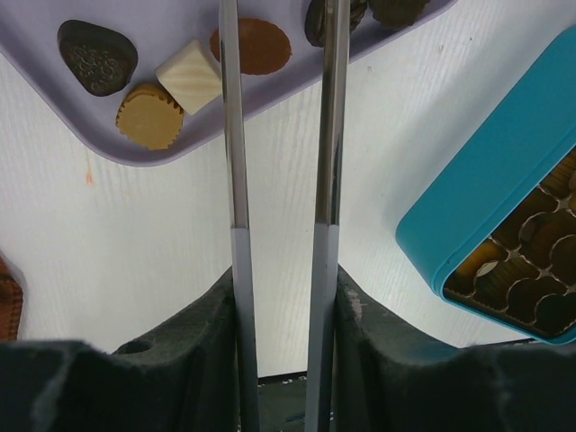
> The surface at (77, 45) and the surface at (90, 303): which one is nearer to the camera?
The surface at (77, 45), it seems.
> Where along the depth axis is the surface at (342, 279), counting from the camera?
Roughly 11.7 centimetres from the viewpoint.
> The surface at (264, 150) — depth?
22.9 centimetres.
> the surface at (325, 372) or the surface at (156, 301) nearer to camera
Going with the surface at (325, 372).
> What's the camera depth reading for the surface at (282, 56)?
Somewhere near 18.1 centimetres.
